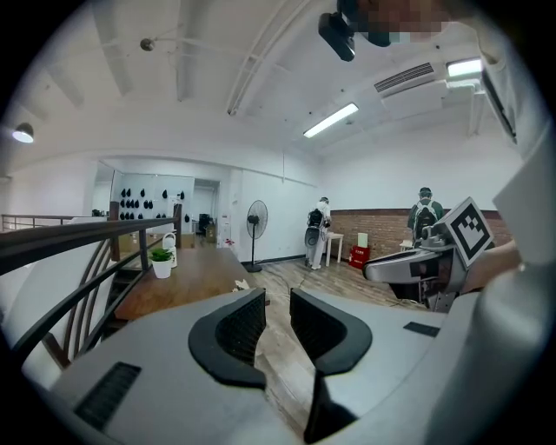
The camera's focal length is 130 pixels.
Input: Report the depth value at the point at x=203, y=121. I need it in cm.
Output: ~218.2 cm
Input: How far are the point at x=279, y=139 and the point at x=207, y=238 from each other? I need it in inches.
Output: ~179.2 in
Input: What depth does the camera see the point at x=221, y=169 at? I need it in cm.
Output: ~415.5 cm
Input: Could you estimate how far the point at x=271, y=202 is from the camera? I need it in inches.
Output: ~122.8 in
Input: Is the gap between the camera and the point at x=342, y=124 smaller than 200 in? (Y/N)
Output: Y
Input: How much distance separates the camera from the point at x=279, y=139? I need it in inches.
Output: ~123.9 in
